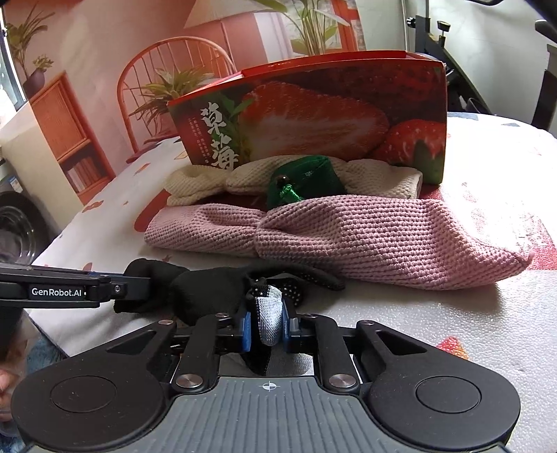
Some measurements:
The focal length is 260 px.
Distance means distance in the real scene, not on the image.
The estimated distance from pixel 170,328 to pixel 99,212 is forty-five centimetres.
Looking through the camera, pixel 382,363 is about six centimetres away.
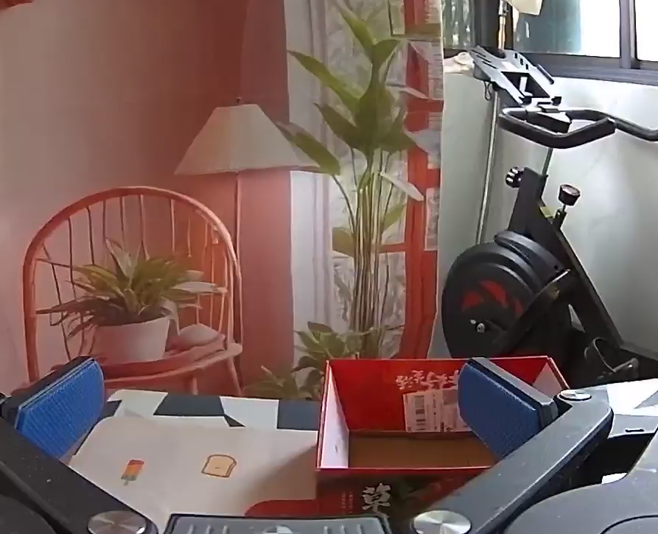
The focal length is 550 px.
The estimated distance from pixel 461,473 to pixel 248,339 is sixty-eight centimetres.
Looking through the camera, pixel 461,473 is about fifty-one centimetres away.
